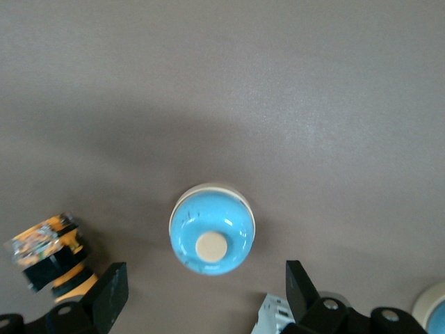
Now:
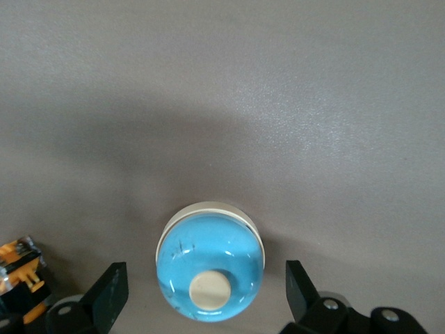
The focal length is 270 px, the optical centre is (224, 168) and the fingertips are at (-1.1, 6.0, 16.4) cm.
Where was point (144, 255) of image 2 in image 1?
[159, 226]
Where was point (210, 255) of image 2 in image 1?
[211, 221]
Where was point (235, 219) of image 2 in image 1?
[231, 195]
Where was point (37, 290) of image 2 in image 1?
[78, 252]
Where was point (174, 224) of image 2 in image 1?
[183, 200]
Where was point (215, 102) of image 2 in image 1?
[214, 104]
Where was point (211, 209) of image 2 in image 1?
[212, 187]
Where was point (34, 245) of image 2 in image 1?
[73, 219]
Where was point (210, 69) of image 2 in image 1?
[209, 77]
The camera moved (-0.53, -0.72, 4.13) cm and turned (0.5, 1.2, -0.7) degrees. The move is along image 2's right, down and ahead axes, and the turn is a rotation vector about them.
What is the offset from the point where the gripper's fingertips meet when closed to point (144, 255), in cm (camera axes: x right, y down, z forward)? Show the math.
Match in image 1: (159, 226)
Lens distortion: small
Without the rotation = (159, 226) rotated by (-0.5, -1.2, 0.7) degrees = (152, 228)
Shift in y = 228 − 255 = -27 px
Pixels from centre = 228 − 168 = 60 px
Depth = (focal length × move down − pixels from centre × move ahead) ÷ shift = (270 × (-0.72) − 60 × 4.13) ÷ (-27) = (-194.4 − 247.8) ÷ (-27) = -442.2 ÷ (-27) = 16.4 cm
Right of the camera = (x − centre x) × depth ÷ focal length = (144 − 224) × 16.4 ÷ 270 = -4.9 cm
Down from the camera = (y − centre y) × depth ÷ focal length = (255 − 168) × 16.4 ÷ 270 = 5.3 cm
Offset = (right, down, depth) − fingertips = (-4.9, 5.3, 16.4) − (-1.1, 6.0, 16.4) = (-3.8, -0.7, 0.0) cm
Would closing now pinch that exact spot? maybe
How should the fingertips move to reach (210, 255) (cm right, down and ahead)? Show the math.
Match in image 1: (211, 221)
Lens distortion: small
Without the rotation = (211, 221) rotated by (-0.5, -1.2, 0.7) degrees = (205, 223)
Shift in y = 223 − 255 = -32 px
Pixels from centre = 223 − 168 = 55 px
Depth = (focal length × move down − pixels from centre × move ahead) ÷ shift = (270 × (-0.72) − 55 × 4.13) ÷ (-32) = (-194.4 − 227.15) ÷ (-32) = -421.55 ÷ (-32) = 13.2 cm
Right of the camera = (x − centre x) × depth ÷ focal length = (210 − 224) × 13.2 ÷ 270 = -0.7 cm
Down from the camera = (y − centre y) × depth ÷ focal length = (255 − 168) × 13.2 ÷ 270 = 4.3 cm
Offset = (right, down, depth) − fingertips = (-0.7, 4.3, 13.2) − (-1.1, 6.0, 16.4) = (0.4, -1.7, -3.2) cm
Would closing now pinch that exact spot? no
